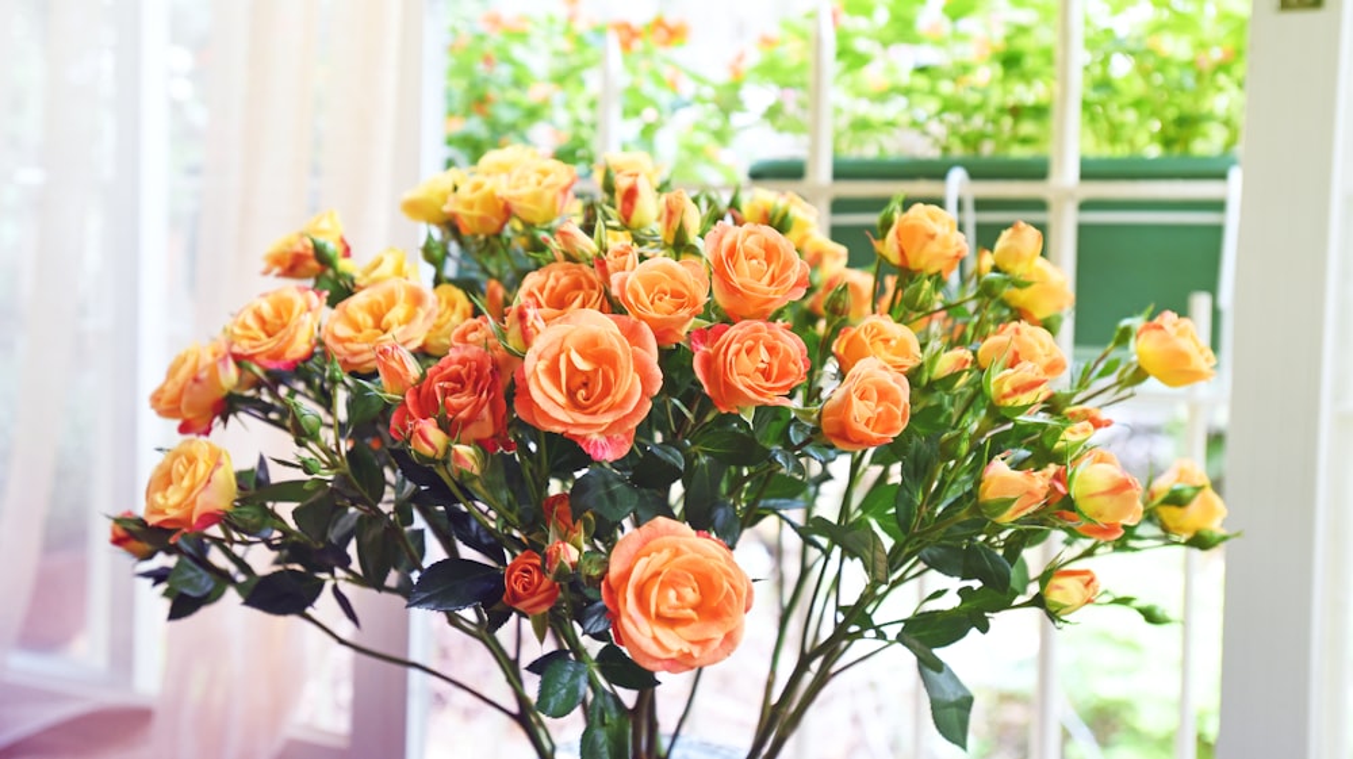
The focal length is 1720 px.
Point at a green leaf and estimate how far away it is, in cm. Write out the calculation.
Location: (456, 586)
Endpoints: (409, 594), (502, 579)
Size in the image = √((502 - 409)² + (594 - 579)²) = 94 px
True size ≈ 4.0 cm
Distance from the camera = focal length · true size / size in the image = 1720 · 4.0 / 94 = 73.2 cm
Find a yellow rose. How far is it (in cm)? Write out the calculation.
Location: (379, 322)
Endpoints: (328, 348), (433, 295)
Size in the image = √((433 - 328)² + (348 - 295)²) = 118 px
True size ≈ 5.2 cm
Distance from the camera = focal length · true size / size in the image = 1720 · 5.2 / 118 = 75.8 cm
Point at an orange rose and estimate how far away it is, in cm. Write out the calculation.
Location: (675, 597)
Endpoints: (629, 532), (720, 660)
Size in the image = √((720 - 629)² + (660 - 532)²) = 157 px
True size ≈ 6.0 cm
Distance from the camera = focal length · true size / size in the image = 1720 · 6.0 / 157 = 65.7 cm
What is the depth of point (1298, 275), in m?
0.93
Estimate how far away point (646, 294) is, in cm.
68.9
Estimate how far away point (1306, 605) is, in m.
0.94
